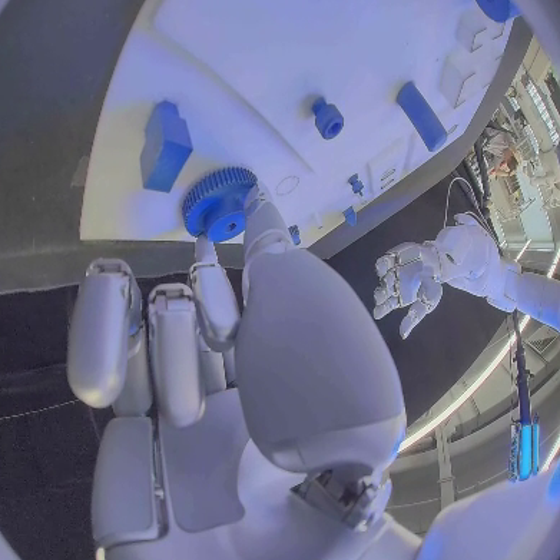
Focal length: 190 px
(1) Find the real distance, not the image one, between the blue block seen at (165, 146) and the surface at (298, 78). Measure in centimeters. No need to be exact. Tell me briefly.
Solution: They're about 6 cm apart.
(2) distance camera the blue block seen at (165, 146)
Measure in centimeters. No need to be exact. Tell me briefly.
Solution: It's roughly 5 cm from the lens.
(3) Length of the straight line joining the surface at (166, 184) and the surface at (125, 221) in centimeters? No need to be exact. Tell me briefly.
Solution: Close to 6 cm.
